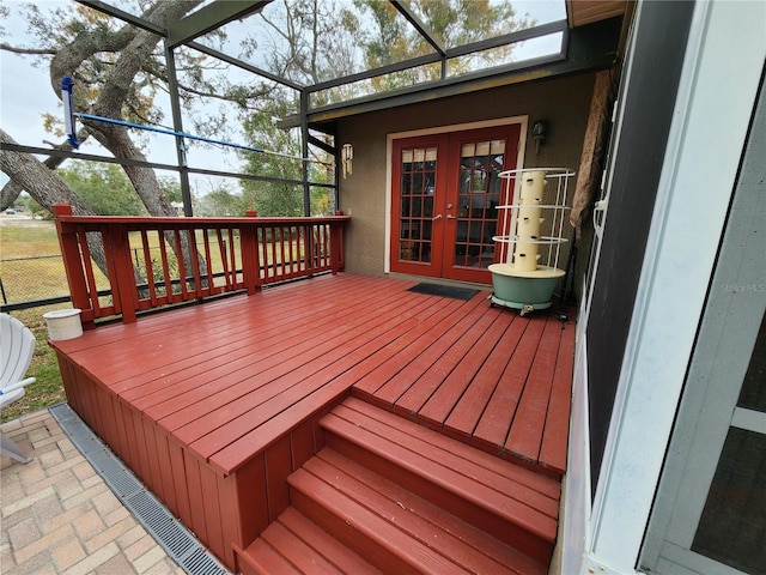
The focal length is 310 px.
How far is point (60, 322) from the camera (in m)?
2.299
